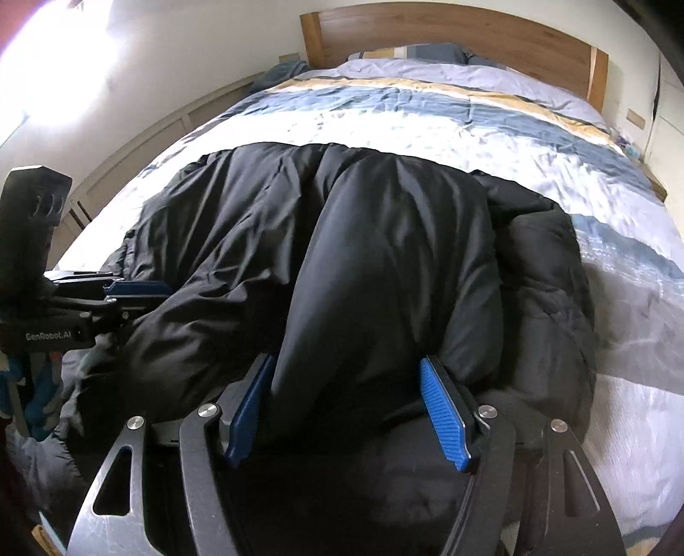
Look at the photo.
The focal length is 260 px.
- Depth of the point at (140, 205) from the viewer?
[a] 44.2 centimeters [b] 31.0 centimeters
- [a] 44.2 centimeters
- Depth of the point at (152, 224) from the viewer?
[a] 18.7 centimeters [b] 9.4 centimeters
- [a] 18.7 centimeters
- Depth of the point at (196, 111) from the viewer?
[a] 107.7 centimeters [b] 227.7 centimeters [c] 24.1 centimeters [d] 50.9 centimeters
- [a] 107.7 centimeters
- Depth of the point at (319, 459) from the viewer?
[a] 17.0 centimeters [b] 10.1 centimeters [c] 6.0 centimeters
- [b] 10.1 centimeters
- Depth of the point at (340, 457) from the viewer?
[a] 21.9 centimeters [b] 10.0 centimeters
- [b] 10.0 centimeters
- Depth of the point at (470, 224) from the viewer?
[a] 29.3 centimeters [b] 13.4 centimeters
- [b] 13.4 centimeters
